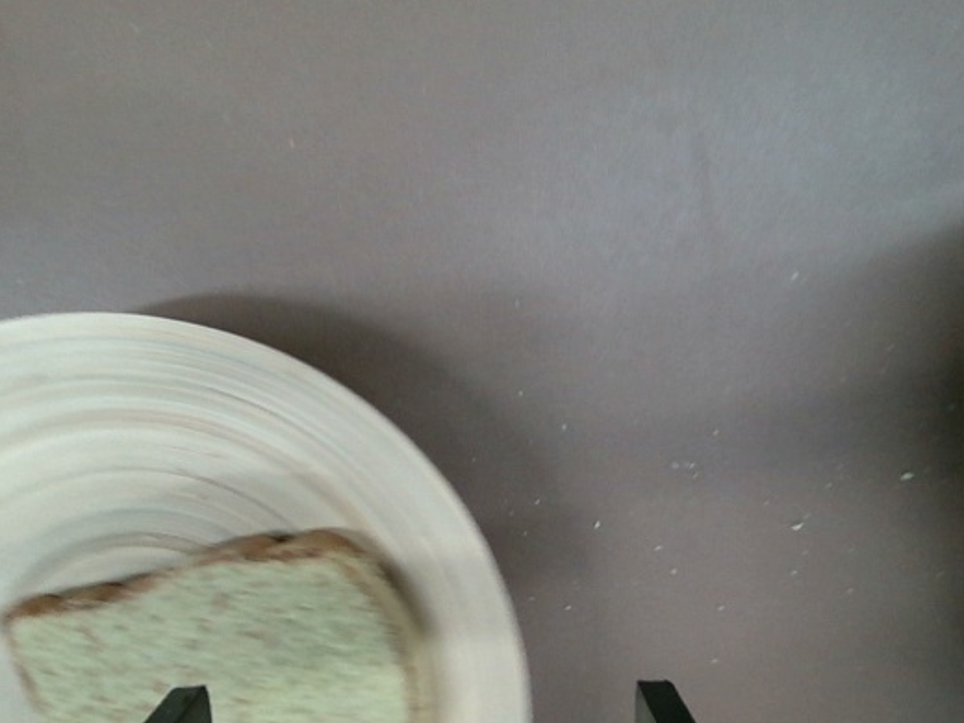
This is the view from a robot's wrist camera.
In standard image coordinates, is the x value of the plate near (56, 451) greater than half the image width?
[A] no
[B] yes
A
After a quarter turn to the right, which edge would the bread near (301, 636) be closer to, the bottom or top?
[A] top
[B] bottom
A
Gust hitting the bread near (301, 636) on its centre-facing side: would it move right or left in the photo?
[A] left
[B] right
A
